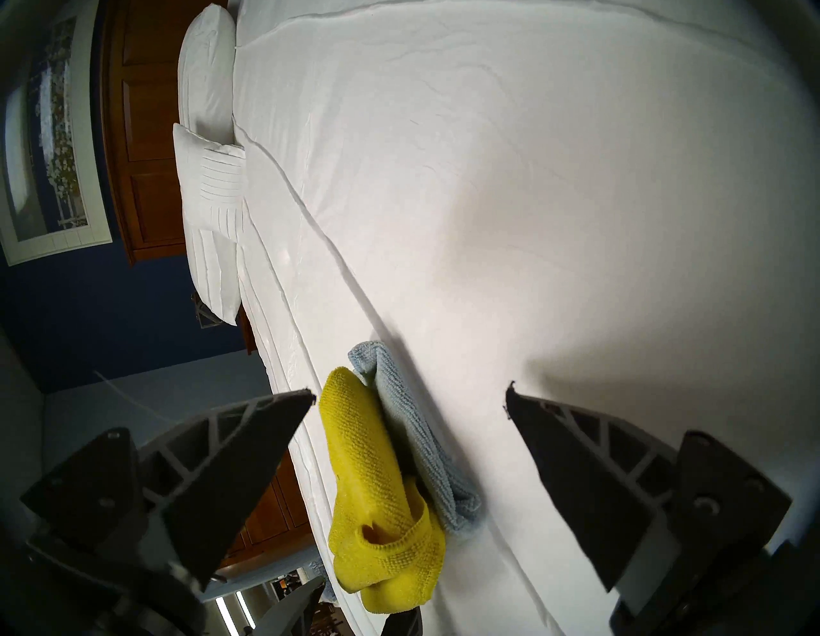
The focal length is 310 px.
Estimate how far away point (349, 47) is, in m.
0.236
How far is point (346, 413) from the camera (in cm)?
19.6
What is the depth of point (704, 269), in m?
0.071
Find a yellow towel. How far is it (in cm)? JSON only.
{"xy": [380, 508], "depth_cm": 15.5}
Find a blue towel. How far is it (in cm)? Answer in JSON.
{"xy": [456, 500], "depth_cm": 16.8}
